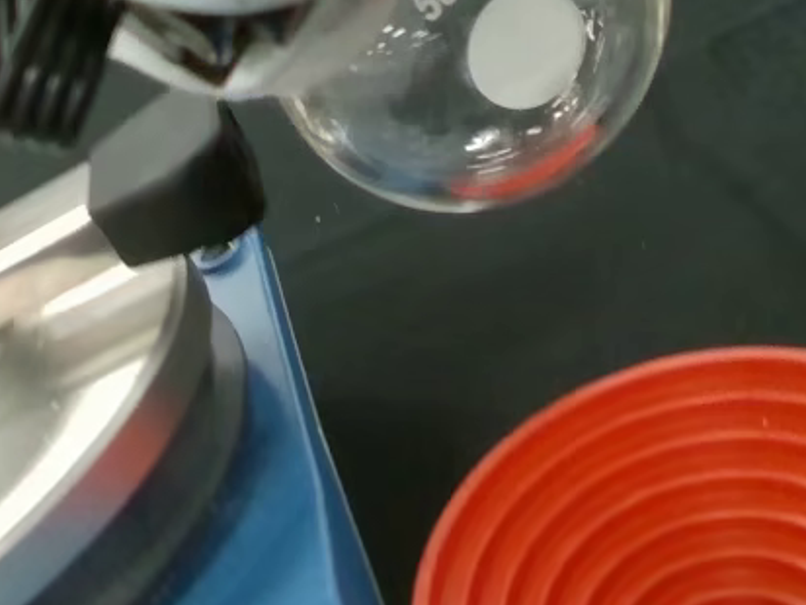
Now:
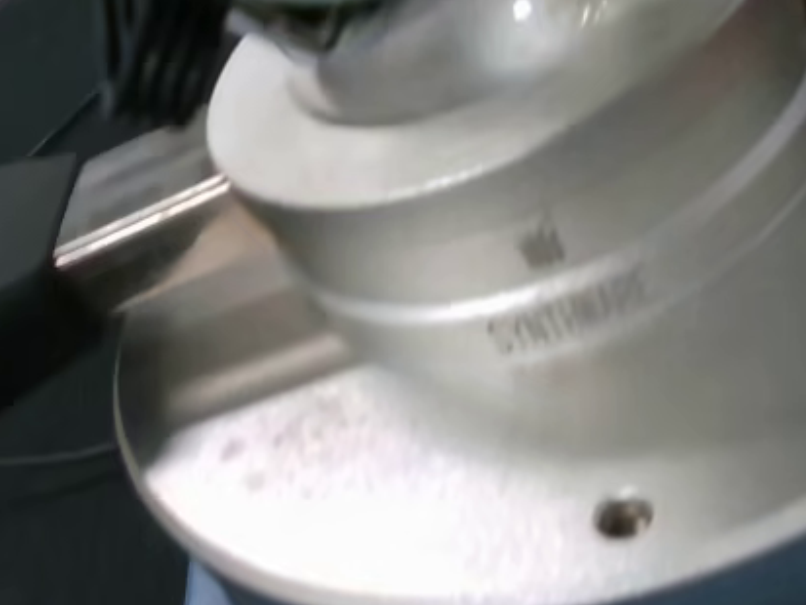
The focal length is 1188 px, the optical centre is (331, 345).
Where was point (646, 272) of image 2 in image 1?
out of view
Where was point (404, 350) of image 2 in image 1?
out of view
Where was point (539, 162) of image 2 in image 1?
out of view
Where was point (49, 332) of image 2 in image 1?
out of view
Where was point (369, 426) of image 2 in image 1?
out of view
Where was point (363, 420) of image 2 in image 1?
out of view
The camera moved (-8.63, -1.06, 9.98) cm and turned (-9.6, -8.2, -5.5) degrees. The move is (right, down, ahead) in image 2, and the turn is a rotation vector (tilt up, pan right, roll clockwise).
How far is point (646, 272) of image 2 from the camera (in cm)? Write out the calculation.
Match in image 1: out of view, so can't triangulate
Depth by eye ≈ 13.3 cm
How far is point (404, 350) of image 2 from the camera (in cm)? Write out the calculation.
Match in image 1: out of view, so can't triangulate
Depth by eye ≈ 14.7 cm
